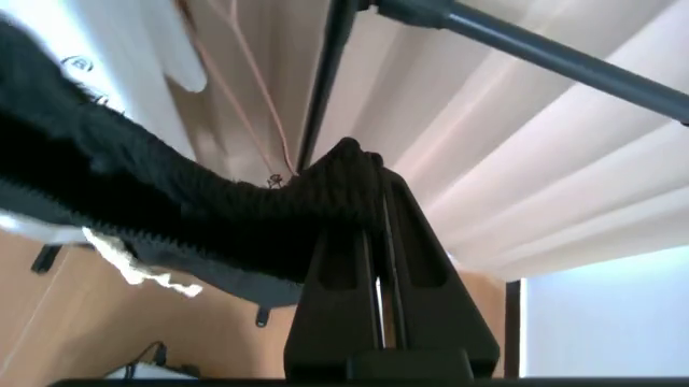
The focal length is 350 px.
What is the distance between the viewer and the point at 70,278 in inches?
44.99

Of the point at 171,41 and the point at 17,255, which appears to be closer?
the point at 171,41

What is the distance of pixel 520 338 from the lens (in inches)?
52.04

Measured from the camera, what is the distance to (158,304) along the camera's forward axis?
117.1 cm

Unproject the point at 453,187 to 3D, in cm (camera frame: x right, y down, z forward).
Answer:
(27.4, -0.9, 84.6)

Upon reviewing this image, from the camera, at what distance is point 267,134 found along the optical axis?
3.042 ft

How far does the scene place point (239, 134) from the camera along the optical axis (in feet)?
2.851

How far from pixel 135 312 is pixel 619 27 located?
138.6 centimetres

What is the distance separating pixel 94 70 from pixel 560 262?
1351 mm

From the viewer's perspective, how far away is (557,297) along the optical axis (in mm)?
1216

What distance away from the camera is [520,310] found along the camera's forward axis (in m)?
1.367

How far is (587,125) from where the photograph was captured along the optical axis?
23.27 inches

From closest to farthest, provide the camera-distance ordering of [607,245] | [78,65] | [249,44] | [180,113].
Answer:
[78,65] → [249,44] → [180,113] → [607,245]

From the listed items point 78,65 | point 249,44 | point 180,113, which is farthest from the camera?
point 180,113

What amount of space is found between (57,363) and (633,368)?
1.632 metres

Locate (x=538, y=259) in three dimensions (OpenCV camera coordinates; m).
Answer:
(0.683, 0.236, 1.197)

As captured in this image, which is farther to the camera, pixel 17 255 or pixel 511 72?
pixel 17 255

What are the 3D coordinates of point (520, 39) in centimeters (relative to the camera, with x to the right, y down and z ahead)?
(13.0, -11.0, 25.1)

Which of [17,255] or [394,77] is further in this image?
[17,255]

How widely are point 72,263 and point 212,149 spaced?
701mm

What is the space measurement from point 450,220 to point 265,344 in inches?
29.24

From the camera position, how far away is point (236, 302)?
1223mm

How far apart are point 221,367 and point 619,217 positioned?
122.4 cm
